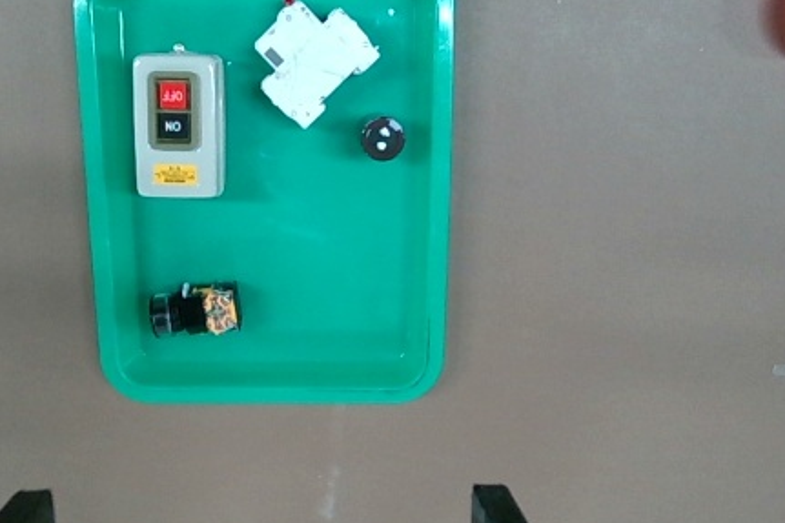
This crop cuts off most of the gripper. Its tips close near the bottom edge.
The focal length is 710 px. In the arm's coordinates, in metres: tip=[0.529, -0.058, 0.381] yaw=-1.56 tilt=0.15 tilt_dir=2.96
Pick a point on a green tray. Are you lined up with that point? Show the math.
Green tray: at (439, 153)
Going straight down, the gripper lands at: (312, 196)
Offset right in the image ≈ 0.091 m
Offset up in the image ≈ 0.035 m
Image right, in the arm's axes = (cos(yaw), sin(yaw)) = (cos(-1.56), sin(-1.56)) = (0.011, -1.000)
Image up, in the arm's axes = (-sin(yaw), cos(yaw)) = (1.000, 0.011)
Move = offset right × image right + offset up × image up = 0.091 × (0.011, -1.000) + 0.035 × (1.000, 0.011) = (0.036, -0.091) m
Goal = tip + move = (0.529, -0.058) + (0.036, -0.091) = (0.565, -0.149) m
Length of the move = √(0.036² + (-0.091)²) = 0.098 m
Lined up (within 0.02 m)? 0.098 ≥ 0.02, so no
